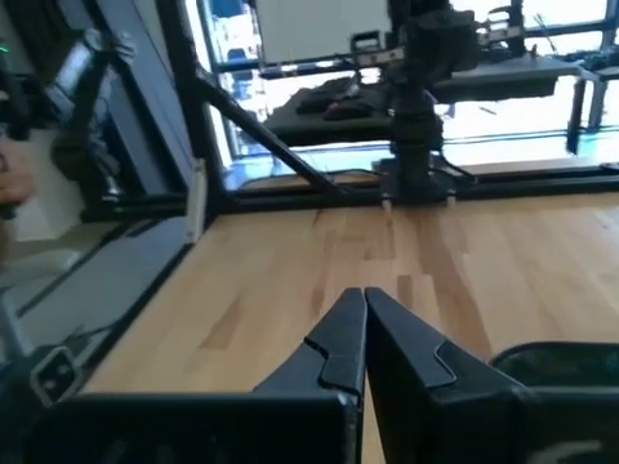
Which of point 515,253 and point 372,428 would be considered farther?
point 515,253

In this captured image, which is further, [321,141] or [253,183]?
[321,141]

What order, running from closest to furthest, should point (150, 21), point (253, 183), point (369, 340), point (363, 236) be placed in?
point (369, 340) < point (363, 236) < point (253, 183) < point (150, 21)

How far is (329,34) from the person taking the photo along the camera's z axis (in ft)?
10.482

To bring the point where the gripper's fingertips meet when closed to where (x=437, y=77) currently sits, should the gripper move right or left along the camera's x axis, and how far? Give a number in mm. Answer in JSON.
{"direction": "right", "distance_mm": 121}

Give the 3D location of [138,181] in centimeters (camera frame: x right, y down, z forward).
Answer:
(-103.1, -30.8, 256.9)

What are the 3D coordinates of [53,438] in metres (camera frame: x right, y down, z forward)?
(-0.022, 0.018, 0.036)

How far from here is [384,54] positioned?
0.443 meters

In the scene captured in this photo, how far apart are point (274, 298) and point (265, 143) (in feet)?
0.987

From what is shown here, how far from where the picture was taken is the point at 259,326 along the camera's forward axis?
477 mm

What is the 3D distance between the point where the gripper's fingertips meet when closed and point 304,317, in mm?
381

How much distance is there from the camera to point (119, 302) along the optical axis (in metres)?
0.561

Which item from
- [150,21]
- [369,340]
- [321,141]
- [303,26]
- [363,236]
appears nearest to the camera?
[369,340]

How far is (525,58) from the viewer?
1.105m

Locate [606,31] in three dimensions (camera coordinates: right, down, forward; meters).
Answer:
(2.391, -1.614, 3.252)

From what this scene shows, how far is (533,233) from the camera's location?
1.895 feet

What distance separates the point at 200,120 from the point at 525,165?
23.36 inches

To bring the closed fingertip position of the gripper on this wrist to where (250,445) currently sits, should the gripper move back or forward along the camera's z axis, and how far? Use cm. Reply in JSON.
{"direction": "back", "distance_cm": 7.3}

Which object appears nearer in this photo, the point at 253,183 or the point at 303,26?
the point at 253,183

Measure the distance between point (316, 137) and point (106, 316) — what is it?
707mm

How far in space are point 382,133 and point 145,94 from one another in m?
2.069

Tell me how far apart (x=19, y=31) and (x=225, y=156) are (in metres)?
2.330

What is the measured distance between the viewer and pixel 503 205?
0.667m

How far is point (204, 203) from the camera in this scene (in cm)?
73.6

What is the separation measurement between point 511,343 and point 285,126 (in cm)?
83.1

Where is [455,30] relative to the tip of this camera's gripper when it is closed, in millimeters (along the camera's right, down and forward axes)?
(128, -215, 292)

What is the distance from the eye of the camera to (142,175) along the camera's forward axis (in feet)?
8.518
